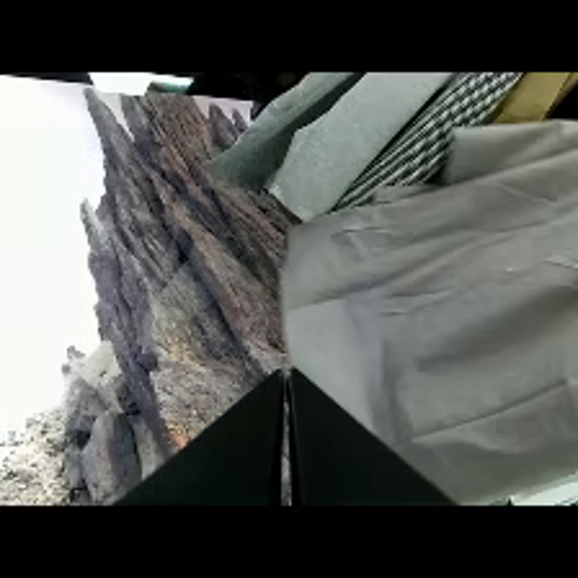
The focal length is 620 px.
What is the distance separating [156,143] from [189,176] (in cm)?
7.6

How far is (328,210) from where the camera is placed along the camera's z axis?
3.441ft

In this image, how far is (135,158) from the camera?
0.960 metres

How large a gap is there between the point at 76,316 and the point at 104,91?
17.23 inches

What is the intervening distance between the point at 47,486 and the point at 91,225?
1.185 ft

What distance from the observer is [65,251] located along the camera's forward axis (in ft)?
2.585

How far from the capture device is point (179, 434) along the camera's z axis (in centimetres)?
72.7

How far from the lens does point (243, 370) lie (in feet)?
2.772

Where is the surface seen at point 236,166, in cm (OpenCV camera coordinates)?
(-5.9, -22.6, 106.4)

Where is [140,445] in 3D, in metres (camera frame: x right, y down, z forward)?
(-0.146, 0.165, 0.693)

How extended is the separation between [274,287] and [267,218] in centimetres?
15.4

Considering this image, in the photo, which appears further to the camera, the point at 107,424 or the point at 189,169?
the point at 189,169

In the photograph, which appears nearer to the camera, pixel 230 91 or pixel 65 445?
pixel 65 445

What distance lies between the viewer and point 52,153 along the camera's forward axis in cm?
86.3

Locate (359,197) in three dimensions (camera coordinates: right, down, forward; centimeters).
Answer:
(14.7, -16.6, 102.1)

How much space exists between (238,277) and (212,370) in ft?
0.616

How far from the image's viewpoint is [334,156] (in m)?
0.969

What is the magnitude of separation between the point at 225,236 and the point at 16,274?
353 millimetres

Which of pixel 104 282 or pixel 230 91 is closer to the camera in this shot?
pixel 104 282

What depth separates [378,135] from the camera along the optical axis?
3.081ft

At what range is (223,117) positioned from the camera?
1.165 m
